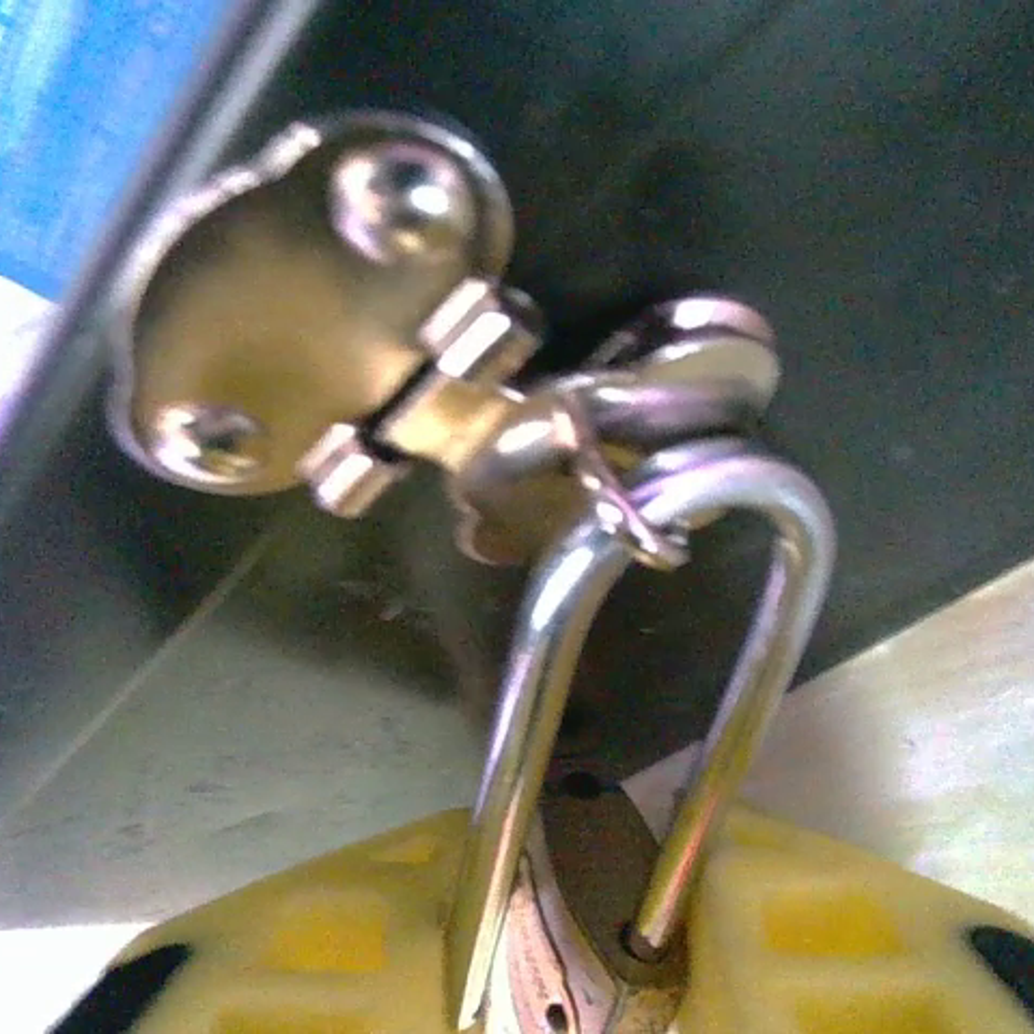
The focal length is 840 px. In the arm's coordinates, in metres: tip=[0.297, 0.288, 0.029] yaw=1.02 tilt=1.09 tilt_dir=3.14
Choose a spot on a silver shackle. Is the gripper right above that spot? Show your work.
Silver shackle: at (694, 483)
Going straight down, the gripper lands at: (575, 846)
Error right in the picture ≈ 0.040 m
Error up in the picture ≈ 0.021 m
Picture right, in the arm's axes = (cos(yaw), sin(yaw)) = (cos(1.02), sin(1.02)) = (0.523, 0.852)
Picture up, in the arm's axes = (-sin(yaw), cos(yaw)) = (-0.852, 0.523)
Move = error right × picture right + error up × picture up = 0.040 × (0.523, 0.852) + 0.021 × (-0.852, 0.523) = (0.003, 0.045) m
Target = tip + move = (0.297, 0.288) + (0.003, 0.045) = (0.300, 0.333) m
Length of the move = √(0.003² + 0.045²) = 0.045 m
Lined up (within 0.02 m)? 0.045 ≥ 0.02, so no
